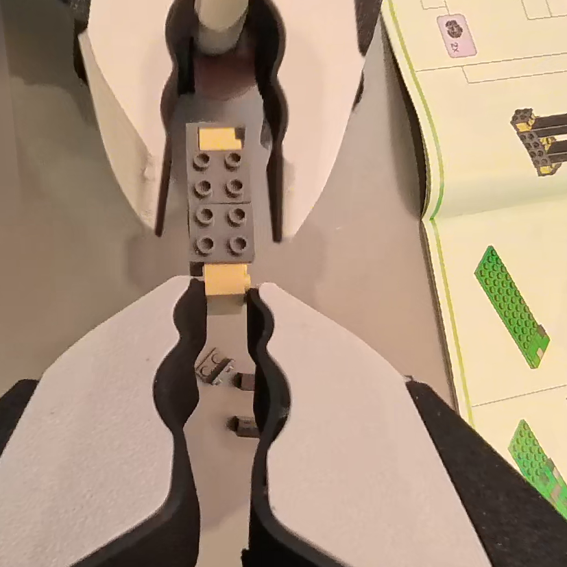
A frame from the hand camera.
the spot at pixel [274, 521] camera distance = 0.069 m
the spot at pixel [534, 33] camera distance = 0.330 m
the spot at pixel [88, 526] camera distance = 0.065 m
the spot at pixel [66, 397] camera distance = 0.085 m
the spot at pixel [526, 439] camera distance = 0.305 m
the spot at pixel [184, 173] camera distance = 0.279 m
